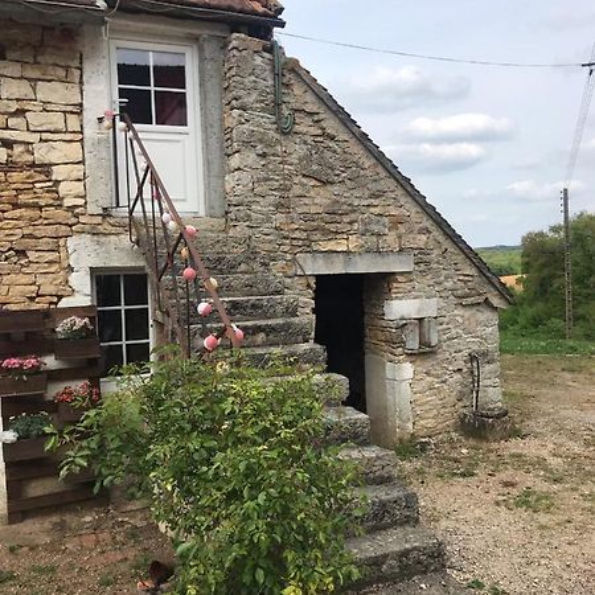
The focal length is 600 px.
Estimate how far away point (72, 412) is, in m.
5.598
